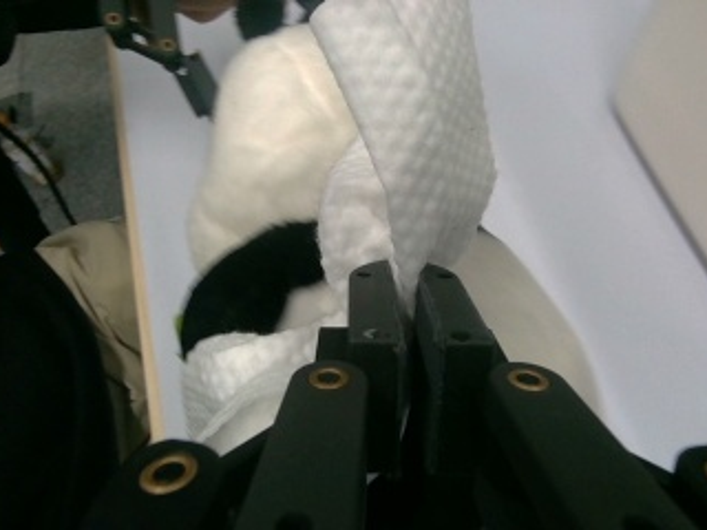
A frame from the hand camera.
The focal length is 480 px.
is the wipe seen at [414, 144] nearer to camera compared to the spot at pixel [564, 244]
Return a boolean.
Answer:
true
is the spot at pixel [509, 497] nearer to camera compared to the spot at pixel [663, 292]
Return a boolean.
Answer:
true
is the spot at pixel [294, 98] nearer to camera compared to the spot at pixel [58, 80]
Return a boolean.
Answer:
true
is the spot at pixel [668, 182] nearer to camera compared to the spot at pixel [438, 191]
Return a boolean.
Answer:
false
